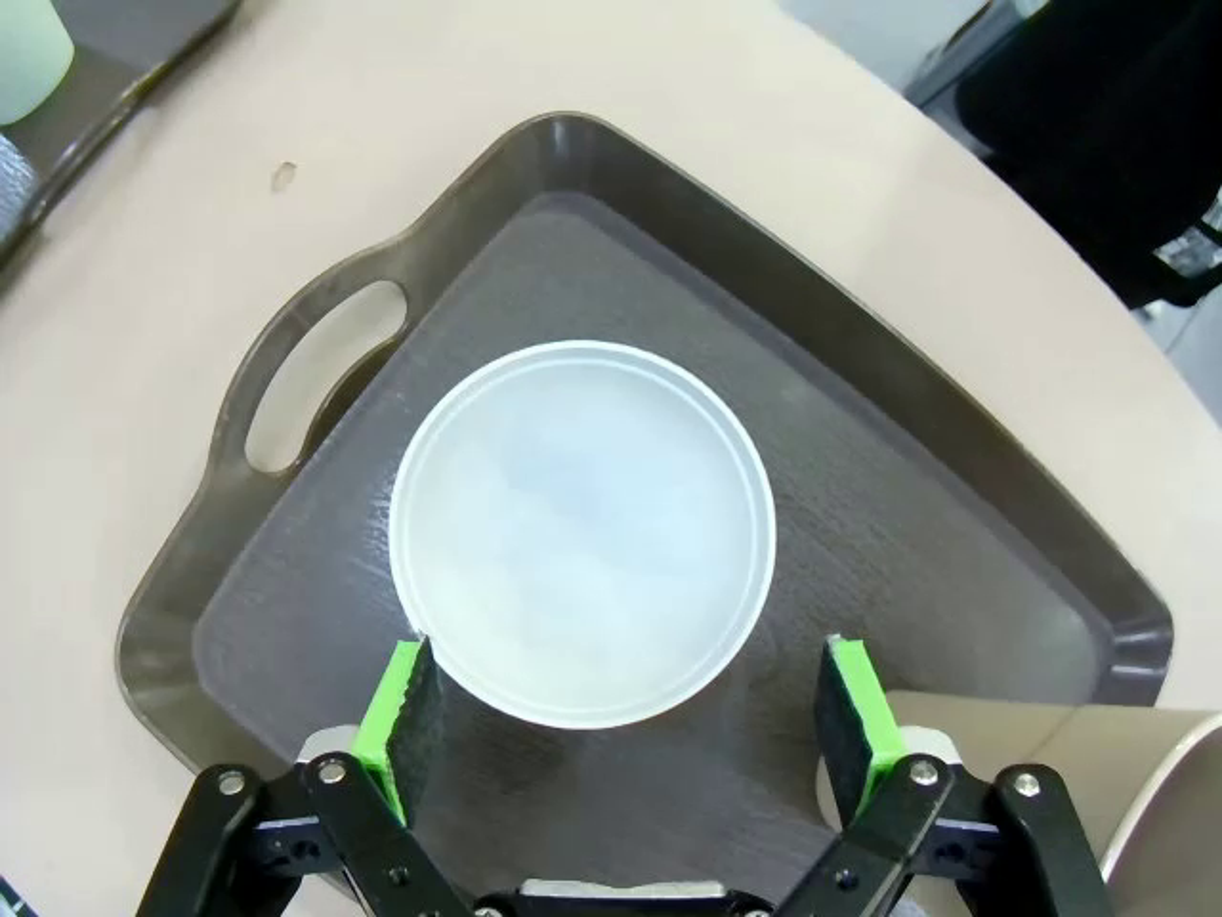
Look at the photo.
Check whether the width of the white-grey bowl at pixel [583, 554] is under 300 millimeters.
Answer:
Yes.
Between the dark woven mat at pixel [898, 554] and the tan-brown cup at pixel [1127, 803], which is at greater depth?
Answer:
The dark woven mat.
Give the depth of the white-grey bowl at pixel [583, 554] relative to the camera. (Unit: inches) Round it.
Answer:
9 inches.
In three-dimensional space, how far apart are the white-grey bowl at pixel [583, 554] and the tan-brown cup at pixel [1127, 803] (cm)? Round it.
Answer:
18 centimeters.
